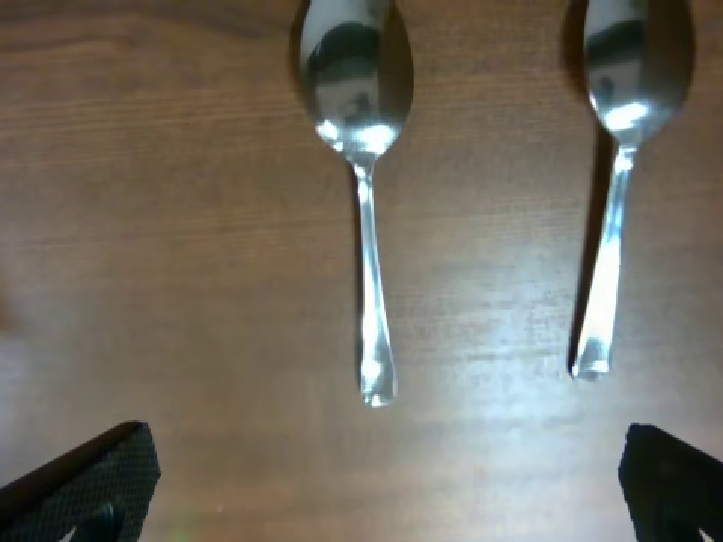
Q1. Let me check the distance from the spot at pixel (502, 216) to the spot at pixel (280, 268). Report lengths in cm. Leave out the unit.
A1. 10

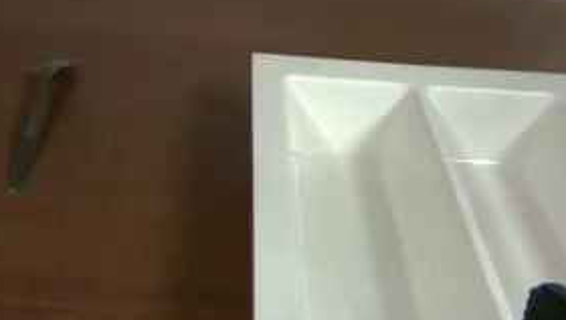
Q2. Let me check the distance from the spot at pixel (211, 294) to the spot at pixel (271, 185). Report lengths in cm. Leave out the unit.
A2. 6

